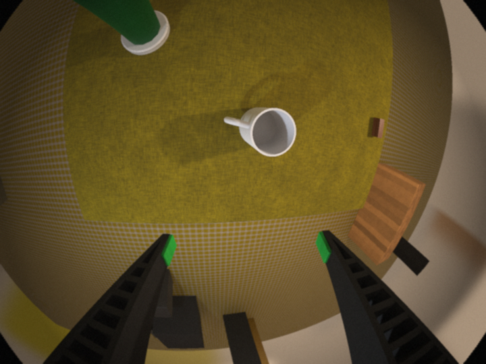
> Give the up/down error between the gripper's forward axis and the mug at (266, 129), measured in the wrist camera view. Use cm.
up: 1.7 cm
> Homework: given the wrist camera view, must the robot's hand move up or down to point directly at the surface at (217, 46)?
up
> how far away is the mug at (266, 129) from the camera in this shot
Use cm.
approx. 33.6 cm
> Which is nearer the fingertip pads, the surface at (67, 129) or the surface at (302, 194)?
the surface at (302, 194)
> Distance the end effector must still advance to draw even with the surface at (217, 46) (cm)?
approx. 26.1 cm
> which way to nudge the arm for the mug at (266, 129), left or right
right
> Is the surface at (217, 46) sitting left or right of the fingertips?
left
